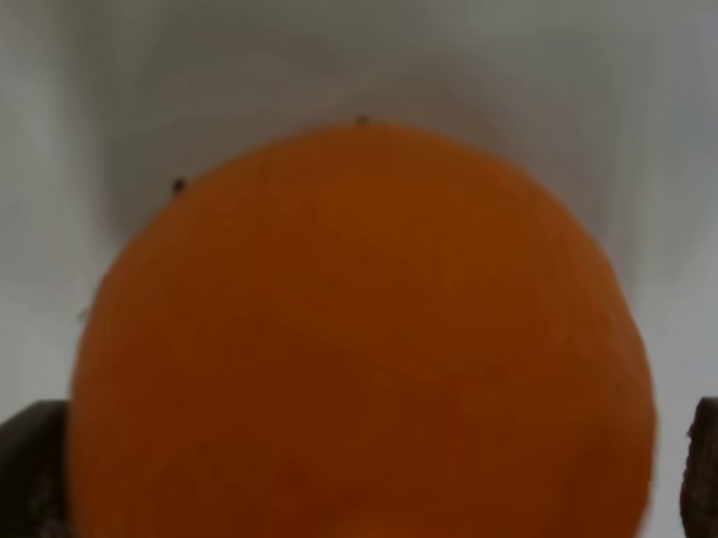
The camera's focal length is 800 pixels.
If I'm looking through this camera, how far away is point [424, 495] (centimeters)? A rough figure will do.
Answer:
About 9 centimeters from the camera.
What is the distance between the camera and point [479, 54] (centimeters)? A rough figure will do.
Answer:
Its depth is about 13 centimeters.
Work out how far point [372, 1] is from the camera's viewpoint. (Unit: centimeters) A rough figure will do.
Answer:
13 centimeters, roughly.
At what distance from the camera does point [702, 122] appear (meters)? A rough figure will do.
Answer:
Roughly 0.13 meters.
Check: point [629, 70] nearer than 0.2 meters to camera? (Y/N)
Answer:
Y
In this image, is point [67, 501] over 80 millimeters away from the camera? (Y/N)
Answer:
Y
